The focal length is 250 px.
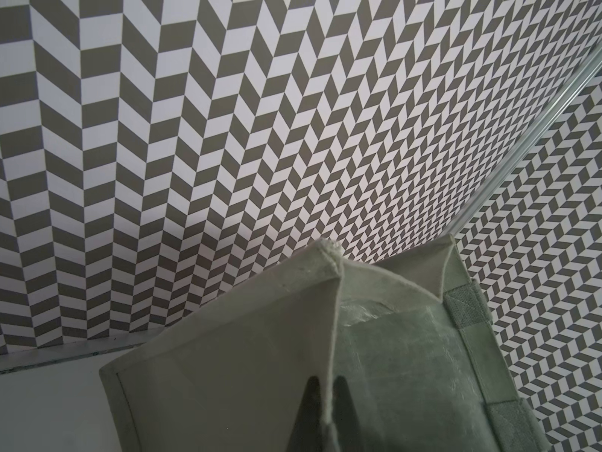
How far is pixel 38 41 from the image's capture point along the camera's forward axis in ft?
0.65

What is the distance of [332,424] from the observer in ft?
0.21

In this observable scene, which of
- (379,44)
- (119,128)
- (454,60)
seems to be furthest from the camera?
(454,60)

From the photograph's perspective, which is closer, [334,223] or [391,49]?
[391,49]

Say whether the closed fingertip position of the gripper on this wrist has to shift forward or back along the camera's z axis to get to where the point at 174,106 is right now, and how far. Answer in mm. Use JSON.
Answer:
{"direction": "forward", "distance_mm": 168}

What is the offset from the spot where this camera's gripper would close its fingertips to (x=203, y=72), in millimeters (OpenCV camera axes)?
(-96, -193, 162)

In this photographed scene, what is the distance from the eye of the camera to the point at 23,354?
335 mm

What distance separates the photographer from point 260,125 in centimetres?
31.1

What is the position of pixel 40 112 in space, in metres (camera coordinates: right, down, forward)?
(-0.211, -0.085, 0.218)

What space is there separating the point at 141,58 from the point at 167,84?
0.080 feet

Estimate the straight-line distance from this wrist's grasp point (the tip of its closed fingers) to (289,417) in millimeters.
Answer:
16

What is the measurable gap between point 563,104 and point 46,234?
98.0cm

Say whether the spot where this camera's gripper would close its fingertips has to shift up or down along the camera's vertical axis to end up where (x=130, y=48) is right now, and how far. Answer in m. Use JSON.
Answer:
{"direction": "up", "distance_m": 0.192}

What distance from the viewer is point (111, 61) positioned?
220 millimetres

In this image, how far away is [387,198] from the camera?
529mm

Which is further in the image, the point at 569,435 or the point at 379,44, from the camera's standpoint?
the point at 569,435

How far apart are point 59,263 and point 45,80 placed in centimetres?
18.5

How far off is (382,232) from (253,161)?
0.39 meters

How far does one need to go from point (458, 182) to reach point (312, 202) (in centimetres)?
42.1

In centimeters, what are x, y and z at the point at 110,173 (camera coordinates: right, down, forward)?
(-19.4, -4.9, 26.7)

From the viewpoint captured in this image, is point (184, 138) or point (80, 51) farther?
point (184, 138)

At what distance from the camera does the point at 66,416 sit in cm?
30.5

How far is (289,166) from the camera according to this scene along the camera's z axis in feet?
1.20

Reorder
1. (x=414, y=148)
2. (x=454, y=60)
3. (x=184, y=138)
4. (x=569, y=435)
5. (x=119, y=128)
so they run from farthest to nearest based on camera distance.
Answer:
(x=569, y=435) > (x=414, y=148) > (x=454, y=60) > (x=184, y=138) > (x=119, y=128)

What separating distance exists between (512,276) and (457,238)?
16.3 centimetres

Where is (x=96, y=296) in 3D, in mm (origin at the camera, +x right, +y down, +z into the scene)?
(-272, 89, 341)

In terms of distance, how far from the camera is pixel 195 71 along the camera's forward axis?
0.822 feet
